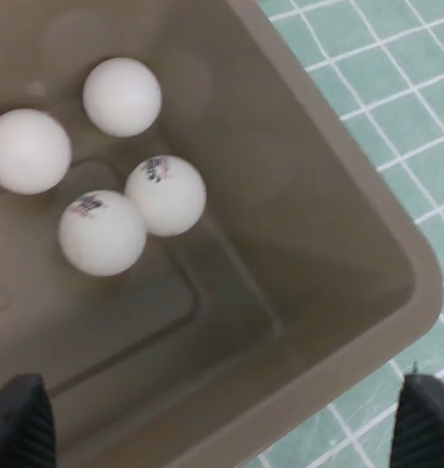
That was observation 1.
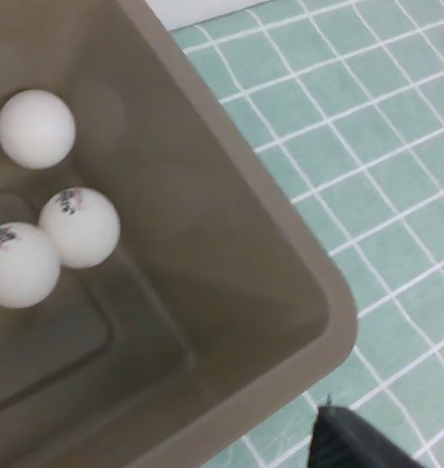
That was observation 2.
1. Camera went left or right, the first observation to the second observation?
right
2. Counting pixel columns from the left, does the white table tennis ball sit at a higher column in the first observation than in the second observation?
yes
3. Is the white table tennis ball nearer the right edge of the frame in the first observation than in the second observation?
yes
